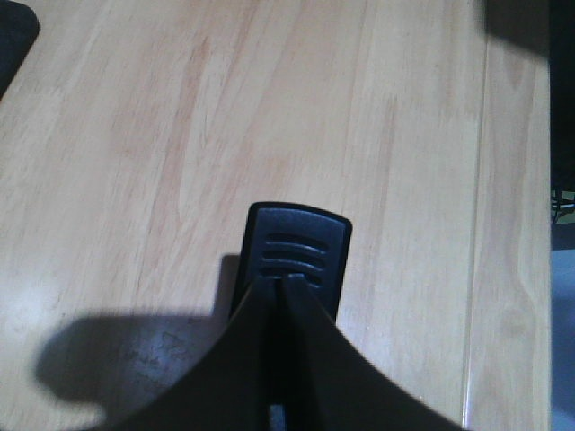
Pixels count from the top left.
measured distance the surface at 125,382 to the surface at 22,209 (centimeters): 9.5
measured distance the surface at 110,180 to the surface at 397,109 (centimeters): 15.8
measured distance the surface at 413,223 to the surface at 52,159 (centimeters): 18.5
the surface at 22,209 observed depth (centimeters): 21.2
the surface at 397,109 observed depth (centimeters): 24.7
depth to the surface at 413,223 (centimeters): 23.0
